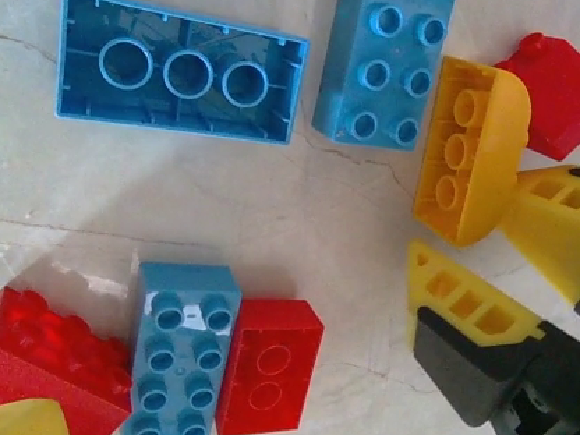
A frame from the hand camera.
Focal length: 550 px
1. What is the direct line distance between the blue lego seen at [183, 352] and pixel [554, 244]? Answer in a sentence.
Between the blue lego seen at [183, 352] and pixel [554, 244], the distance is 13.9 cm.
2. what is distance of the blue lego seen at [183, 352] to the camera
Answer in a sentence.
The distance from the camera to the blue lego seen at [183, 352] is 18.8 cm.
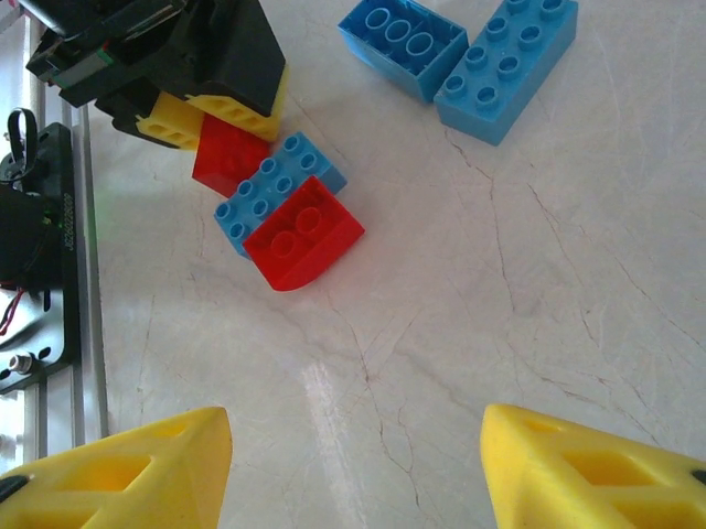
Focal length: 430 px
3. What is the direct line distance between pixel [384, 376] and the blue lego seen at [279, 190]? Answer in a sentence.
Between pixel [384, 376] and the blue lego seen at [279, 190], the distance is 9.9 cm.
4. what is distance of the blue lego seen at [279, 190] to the camera
Answer in a sentence.
The distance from the camera to the blue lego seen at [279, 190] is 20.8 cm.
